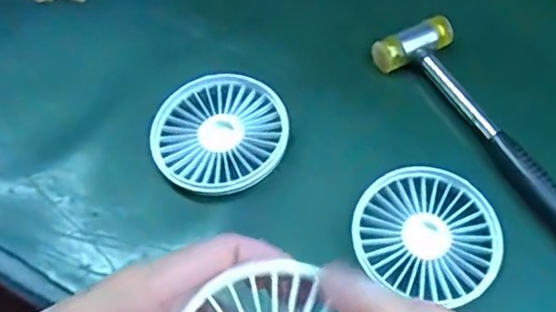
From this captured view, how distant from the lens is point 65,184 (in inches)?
16.18

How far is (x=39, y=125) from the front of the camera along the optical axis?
443mm

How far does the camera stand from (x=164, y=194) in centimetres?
40.0

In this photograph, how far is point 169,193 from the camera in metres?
0.40

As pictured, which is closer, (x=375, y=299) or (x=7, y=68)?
(x=375, y=299)

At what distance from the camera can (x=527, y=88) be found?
464 mm

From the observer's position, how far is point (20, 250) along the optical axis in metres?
0.39

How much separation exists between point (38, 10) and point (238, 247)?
344 mm

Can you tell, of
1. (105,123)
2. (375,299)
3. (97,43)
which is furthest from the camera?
(97,43)

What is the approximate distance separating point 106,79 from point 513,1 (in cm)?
33.8

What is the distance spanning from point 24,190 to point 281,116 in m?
0.17

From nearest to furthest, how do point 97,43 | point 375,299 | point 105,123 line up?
1. point 375,299
2. point 105,123
3. point 97,43

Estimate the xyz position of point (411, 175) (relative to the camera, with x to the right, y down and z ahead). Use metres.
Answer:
(0.086, 0.012, 0.393)

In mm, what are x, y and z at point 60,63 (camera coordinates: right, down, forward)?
(-160, -69, 470)

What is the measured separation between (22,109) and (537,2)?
41.7 centimetres

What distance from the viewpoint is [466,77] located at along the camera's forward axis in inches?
18.80

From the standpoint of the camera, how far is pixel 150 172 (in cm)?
40.5

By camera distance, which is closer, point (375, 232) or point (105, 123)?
point (375, 232)

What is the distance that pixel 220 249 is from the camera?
9.74 inches

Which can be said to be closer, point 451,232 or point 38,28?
point 451,232

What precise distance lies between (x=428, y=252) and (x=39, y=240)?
235 mm

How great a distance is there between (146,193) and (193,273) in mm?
165

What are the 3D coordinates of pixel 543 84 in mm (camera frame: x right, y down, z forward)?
(204, -55, 462)
